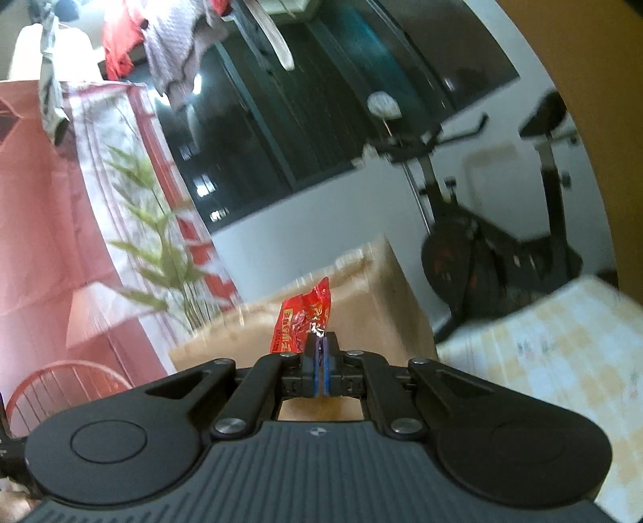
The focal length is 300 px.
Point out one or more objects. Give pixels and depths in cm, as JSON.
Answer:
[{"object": "exercise bike", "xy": [482, 250], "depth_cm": 113.5}]

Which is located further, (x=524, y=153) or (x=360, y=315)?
(x=524, y=153)

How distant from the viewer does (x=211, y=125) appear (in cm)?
146.6

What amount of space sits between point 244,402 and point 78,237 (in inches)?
31.50

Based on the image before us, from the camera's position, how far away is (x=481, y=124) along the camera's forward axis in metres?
1.034

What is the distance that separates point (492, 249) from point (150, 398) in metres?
1.327

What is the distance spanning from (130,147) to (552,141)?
4.495ft

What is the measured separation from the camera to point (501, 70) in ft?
2.920

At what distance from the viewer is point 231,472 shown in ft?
0.136

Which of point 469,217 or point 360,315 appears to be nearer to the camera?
point 360,315

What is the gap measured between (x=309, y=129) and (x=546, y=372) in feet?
5.611

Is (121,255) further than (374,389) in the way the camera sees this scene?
Yes

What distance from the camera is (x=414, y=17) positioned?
1111 millimetres

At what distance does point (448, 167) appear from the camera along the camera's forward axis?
1.384 m

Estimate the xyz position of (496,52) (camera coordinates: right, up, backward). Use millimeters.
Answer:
(752, 905, -852)

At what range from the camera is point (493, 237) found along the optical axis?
1.062 metres

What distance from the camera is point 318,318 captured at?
14.2cm

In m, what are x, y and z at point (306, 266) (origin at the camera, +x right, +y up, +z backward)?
(-0.059, 0.002, -1.384)
